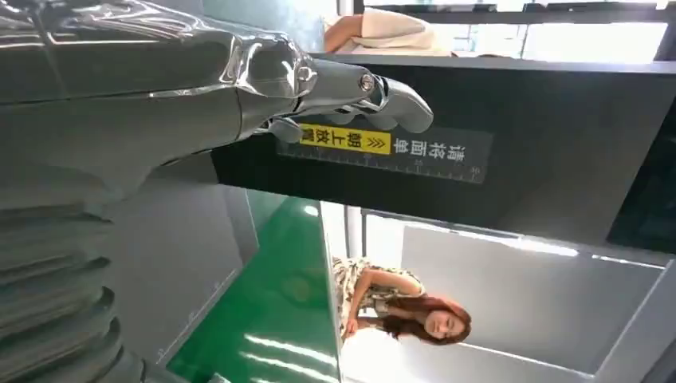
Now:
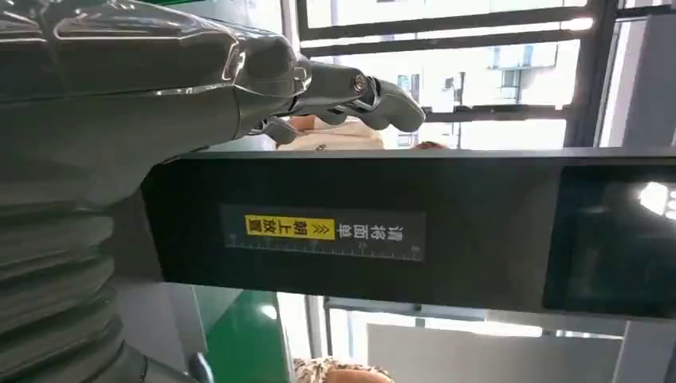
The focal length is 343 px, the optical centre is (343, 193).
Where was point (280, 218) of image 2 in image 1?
[333, 128]
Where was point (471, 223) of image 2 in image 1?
[545, 148]
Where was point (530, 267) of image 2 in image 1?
[603, 200]
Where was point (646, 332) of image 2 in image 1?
out of view
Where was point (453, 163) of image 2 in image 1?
[533, 76]
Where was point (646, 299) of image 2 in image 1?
out of view
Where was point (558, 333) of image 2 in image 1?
[594, 256]
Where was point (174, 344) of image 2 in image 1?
[230, 240]
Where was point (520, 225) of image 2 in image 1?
[604, 154]
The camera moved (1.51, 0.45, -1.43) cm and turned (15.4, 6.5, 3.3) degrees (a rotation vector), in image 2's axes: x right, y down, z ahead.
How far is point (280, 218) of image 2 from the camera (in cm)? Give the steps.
Match in image 1: (333, 128)
Lens distortion: small
Without the rotation = (333, 128) rotated by (-15.4, -6.5, -3.3) degrees = (293, 223)
Shift in x = 293 - 280 = 13 px
Pixels from centre = 293 - 343 = -50 px
Depth = (focal length · move right - pixels from centre · move ahead) / shift = (343 · 1.51 - (-50) · (-1.43)) / 13 = (517.93 - 71.5) / 13 = 446.43 / 13 = 34.3 cm
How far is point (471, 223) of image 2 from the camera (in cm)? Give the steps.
Match in image 1: (545, 148)
Lens distortion: small
Without the rotation = (545, 148) rotated by (-15.4, -6.5, -3.3) degrees = (495, 231)
Shift in x = 495 - 471 = 24 px
Pixels from centre = 495 - 343 = 152 px
Depth = (focal length · move right - pixels from centre · move ahead) / shift = (343 · 1.51 - 152 · (-1.43)) / 24 = (517.93 - (-217.36)) / 24 = 735.29 / 24 = 30.6 cm
